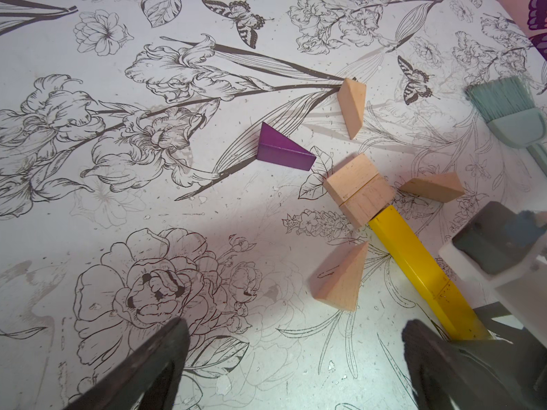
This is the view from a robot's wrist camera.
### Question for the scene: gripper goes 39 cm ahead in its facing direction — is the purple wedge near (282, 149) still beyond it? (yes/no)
No

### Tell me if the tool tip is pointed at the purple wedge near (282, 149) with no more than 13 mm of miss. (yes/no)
No

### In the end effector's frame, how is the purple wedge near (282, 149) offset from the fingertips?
1.5 cm left, 2.8 cm up, 16.0 cm forward

